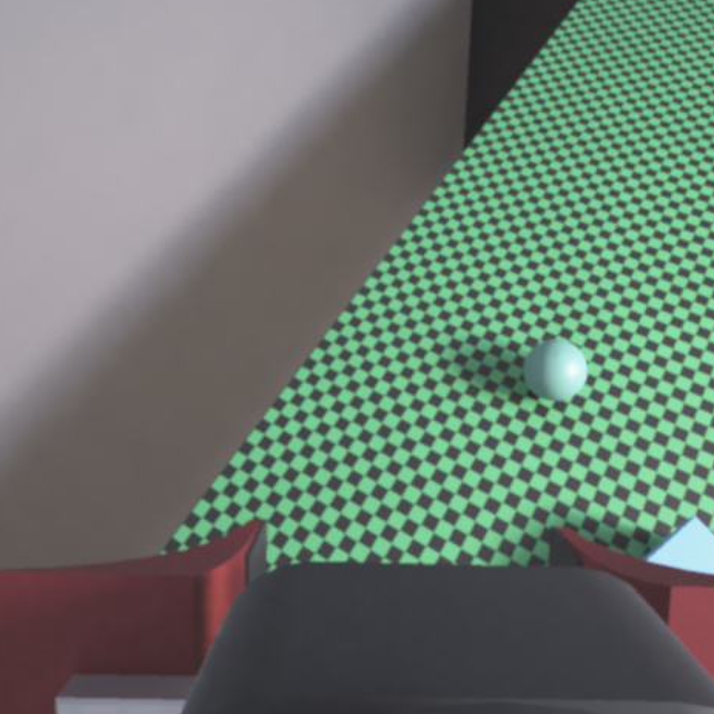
Would the ball remain out ahead of the end effector after it moves 100mm forward? True or false?
true
How big a vertical shift, in the end effector's frame, aims the gripper at the ball?
11mm up relative to the gripper axis.
Point (549,369) closer than 380mm to the fingertips? True or false?
true
